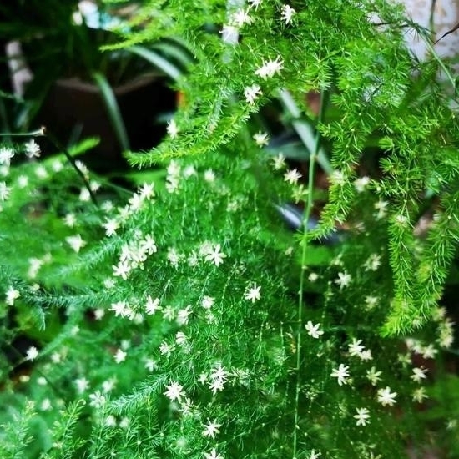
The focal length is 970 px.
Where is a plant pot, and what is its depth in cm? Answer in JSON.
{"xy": [93, 118], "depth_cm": 65.4}
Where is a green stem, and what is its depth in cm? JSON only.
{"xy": [300, 327], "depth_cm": 42.4}
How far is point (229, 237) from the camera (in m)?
0.430
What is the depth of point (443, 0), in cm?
51.1
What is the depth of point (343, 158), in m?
0.388
